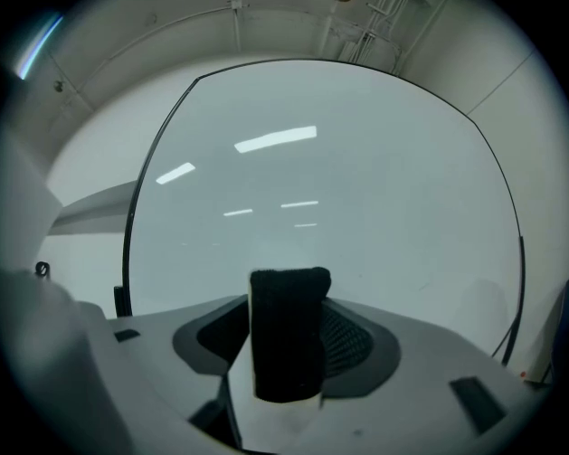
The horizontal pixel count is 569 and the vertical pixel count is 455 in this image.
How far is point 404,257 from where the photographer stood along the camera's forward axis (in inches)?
4.74

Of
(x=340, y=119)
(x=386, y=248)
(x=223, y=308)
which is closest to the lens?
(x=223, y=308)

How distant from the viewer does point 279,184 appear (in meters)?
0.147

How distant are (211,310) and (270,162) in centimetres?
15.6

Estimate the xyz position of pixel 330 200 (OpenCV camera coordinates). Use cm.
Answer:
(4.9, -2.9, 13.9)

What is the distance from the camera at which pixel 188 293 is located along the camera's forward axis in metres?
0.126

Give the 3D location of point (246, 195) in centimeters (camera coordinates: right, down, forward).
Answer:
(-4.2, -3.5, 14.6)

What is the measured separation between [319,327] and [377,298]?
0.230 feet

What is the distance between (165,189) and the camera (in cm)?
15.8

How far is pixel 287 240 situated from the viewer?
0.133m

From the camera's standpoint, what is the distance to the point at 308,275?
0.097 m

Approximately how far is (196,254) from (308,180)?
149mm

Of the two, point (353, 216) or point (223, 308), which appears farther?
point (353, 216)

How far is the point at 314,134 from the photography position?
161mm

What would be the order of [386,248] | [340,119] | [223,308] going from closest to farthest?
[223,308] < [386,248] < [340,119]

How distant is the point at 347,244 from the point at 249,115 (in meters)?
0.233

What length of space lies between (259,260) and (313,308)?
66mm

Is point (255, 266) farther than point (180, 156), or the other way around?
point (180, 156)

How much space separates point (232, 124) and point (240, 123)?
0.040ft

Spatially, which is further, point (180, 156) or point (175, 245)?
point (180, 156)

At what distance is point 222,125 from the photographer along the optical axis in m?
0.177

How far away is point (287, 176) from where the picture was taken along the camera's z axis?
0.148 metres

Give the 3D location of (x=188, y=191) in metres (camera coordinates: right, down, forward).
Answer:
(-0.124, -0.047, 0.154)
